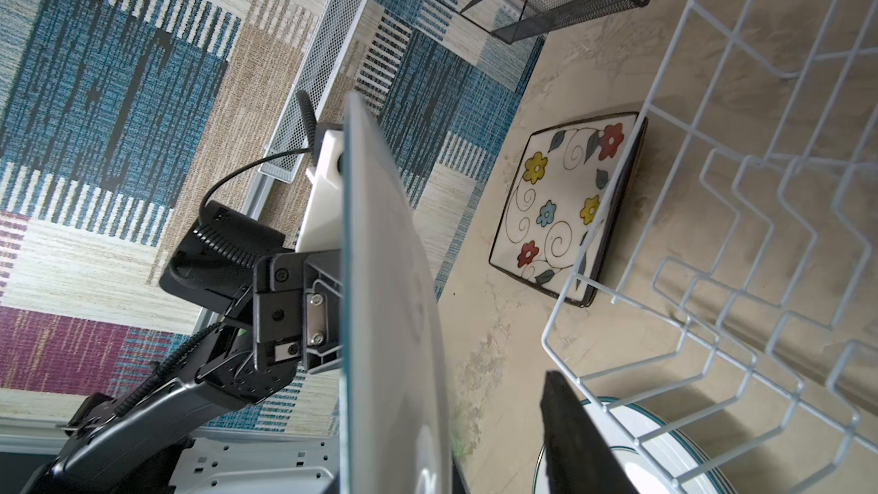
In the gripper frame, what is the left/right and up/down move toward the round white plate at (671, 449)? In millimeters, please.

right 146 mm / down 188 mm

Identify whether the dish rack at (796, 161) is left or right of the gripper in the image.

right

In this image, how far are the gripper's fingertips from the square floral plate at (569, 159)? In millimeters, please.

403 mm

What is the forward (approach-axis) distance from the jaw tips to the dish rack at (796, 161)? In millimeters, please.

186 mm

how far forward must the claw go to be level with the round white plate at (671, 449)
In millimeters, please.

89 mm

